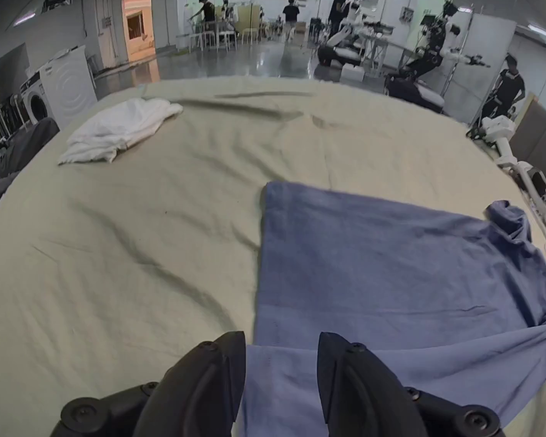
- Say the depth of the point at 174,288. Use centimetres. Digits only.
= 19.7
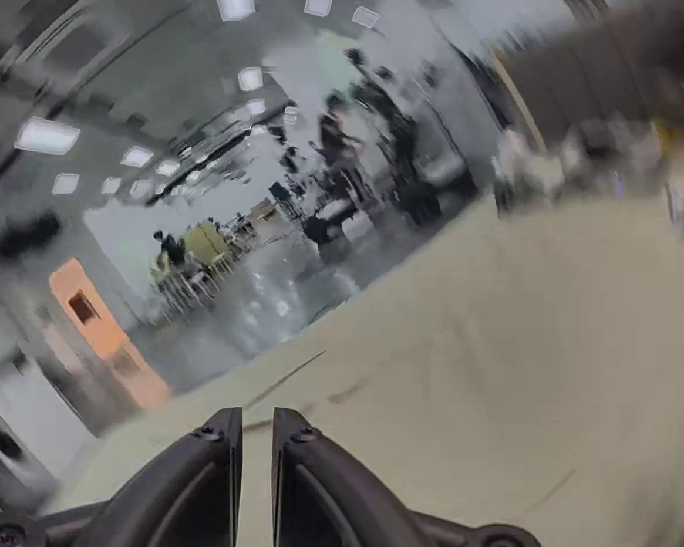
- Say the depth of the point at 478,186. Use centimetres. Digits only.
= 278.0
